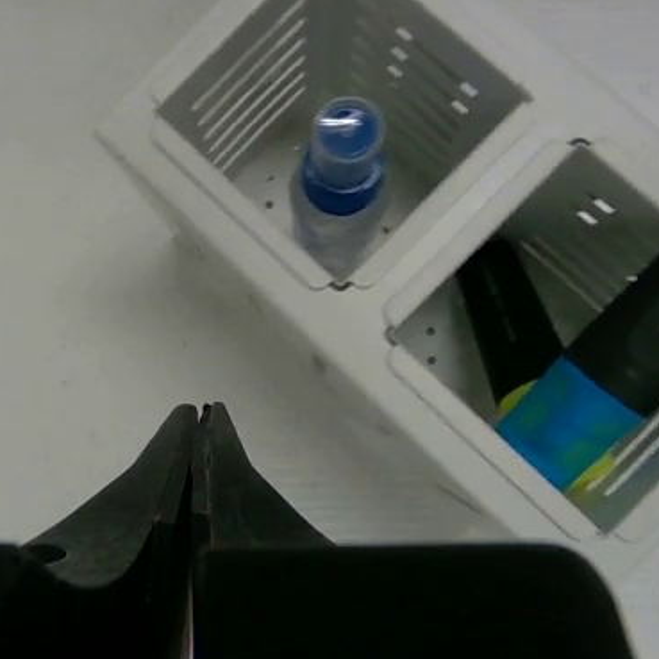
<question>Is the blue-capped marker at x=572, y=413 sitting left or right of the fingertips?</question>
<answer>right</answer>
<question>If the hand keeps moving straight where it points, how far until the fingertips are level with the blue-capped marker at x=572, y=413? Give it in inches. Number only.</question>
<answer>0.8</answer>
